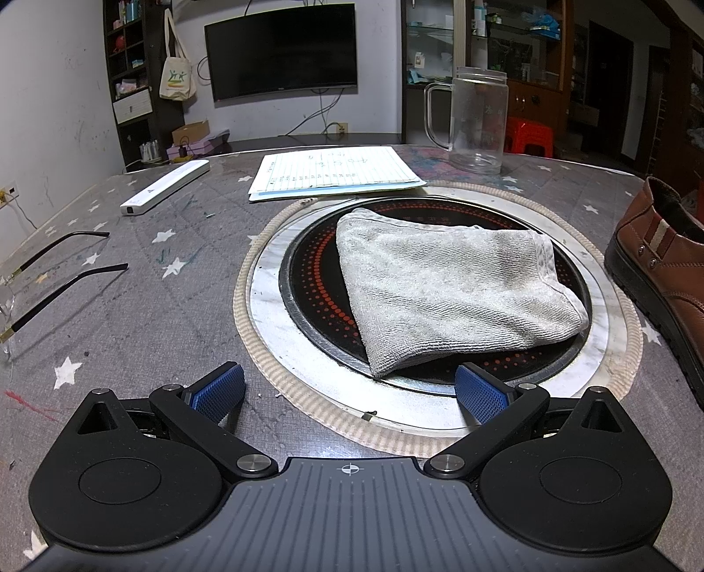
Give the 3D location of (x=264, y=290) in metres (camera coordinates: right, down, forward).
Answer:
(-0.056, 0.001, 0.212)

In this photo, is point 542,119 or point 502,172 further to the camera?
point 542,119

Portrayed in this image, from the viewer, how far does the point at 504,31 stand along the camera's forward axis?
1.66m

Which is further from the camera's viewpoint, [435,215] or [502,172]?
[502,172]

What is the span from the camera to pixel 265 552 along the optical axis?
3.8 centimetres

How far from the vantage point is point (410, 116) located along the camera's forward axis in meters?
1.89

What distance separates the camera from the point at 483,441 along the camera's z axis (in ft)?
0.22

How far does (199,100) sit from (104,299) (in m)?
2.40

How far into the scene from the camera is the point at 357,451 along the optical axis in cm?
12.4

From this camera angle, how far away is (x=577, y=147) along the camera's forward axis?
2978 millimetres

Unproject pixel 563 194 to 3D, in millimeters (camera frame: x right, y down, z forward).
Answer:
(275, -121, 345)

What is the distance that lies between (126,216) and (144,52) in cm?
209.0

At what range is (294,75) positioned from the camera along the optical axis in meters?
1.84

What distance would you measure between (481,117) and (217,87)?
2227 mm

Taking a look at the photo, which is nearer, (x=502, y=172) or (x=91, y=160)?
(x=502, y=172)

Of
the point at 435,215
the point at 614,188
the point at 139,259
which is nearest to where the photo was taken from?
the point at 139,259

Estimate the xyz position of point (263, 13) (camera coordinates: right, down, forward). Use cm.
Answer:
(-56.2, -180.1, 152.6)

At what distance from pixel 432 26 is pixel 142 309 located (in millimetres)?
2060

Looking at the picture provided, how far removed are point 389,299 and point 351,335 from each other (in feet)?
0.10

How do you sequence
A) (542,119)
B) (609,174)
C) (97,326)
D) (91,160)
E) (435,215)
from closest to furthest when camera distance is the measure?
(97,326) → (435,215) → (609,174) → (91,160) → (542,119)

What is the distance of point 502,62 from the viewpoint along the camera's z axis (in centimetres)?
181.8

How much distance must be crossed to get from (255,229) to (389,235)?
0.12 metres

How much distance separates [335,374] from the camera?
15.9 cm
